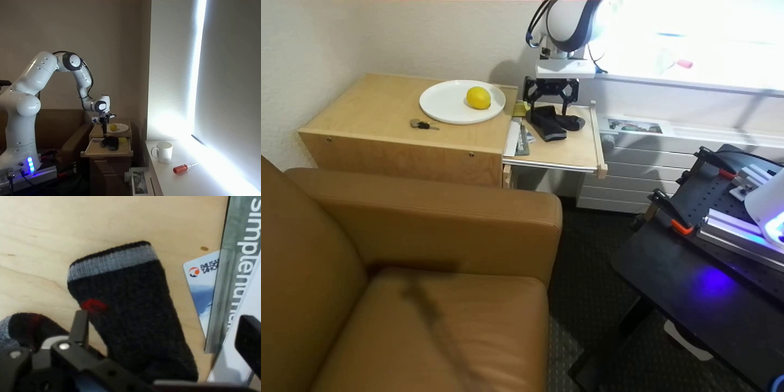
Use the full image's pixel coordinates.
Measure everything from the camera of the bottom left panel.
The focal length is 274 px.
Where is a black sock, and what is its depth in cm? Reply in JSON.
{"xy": [137, 304], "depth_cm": 20.4}
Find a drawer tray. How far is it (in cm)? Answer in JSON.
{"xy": [25, 229], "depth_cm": 21.7}
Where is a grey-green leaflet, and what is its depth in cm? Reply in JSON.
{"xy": [244, 229], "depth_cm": 21.7}
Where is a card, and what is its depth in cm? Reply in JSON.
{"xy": [201, 282], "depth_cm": 23.4}
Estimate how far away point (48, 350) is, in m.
0.120
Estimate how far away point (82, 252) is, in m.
0.225
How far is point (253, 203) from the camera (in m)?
0.211
